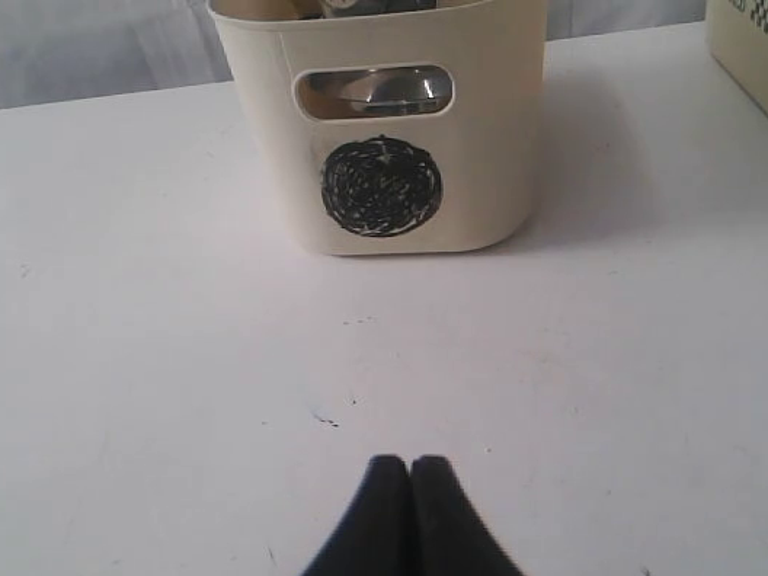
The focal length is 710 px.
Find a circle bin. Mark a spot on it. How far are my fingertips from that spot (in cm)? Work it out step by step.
Where the fingertips would meet: pixel (408, 507), depth ≈ 12.0 cm
Circle bin: pixel (389, 131), depth ≈ 36.6 cm
Forward = object depth - fingertip depth = 36.6 - 12.0 = 24.6 cm
Right of the fingertips ≈ -0.7 cm
Down from the fingertips ≈ -12.7 cm
Distance = √(forward² + right² + down²) = √(24.6² + (-0.7)² + (-12.7)²) = 27.7 cm
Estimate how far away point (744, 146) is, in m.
0.485
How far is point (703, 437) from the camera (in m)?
0.301
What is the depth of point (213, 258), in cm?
45.4
